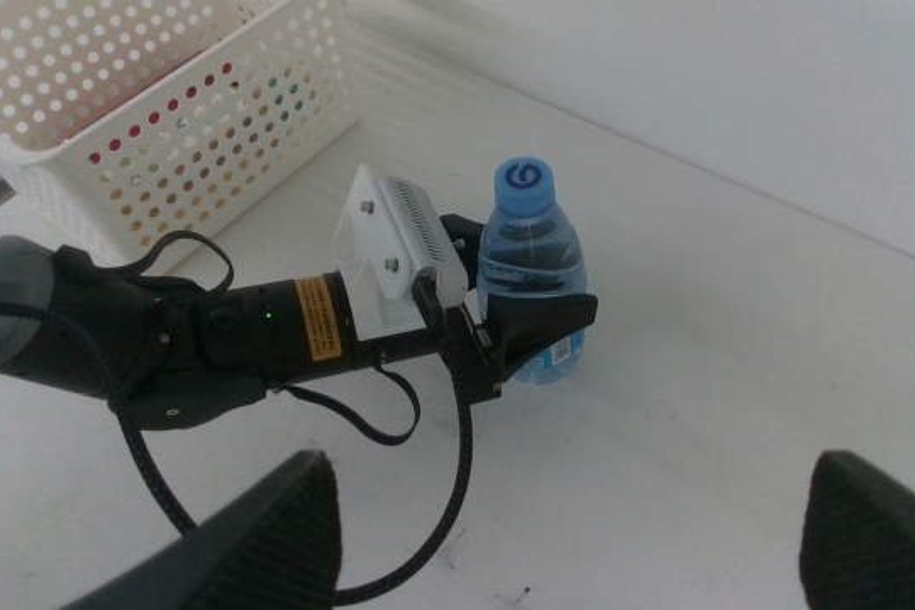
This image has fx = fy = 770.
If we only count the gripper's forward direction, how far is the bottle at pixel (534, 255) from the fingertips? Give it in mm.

Roughly 285 mm ahead of the tips.

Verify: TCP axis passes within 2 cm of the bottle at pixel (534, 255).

no

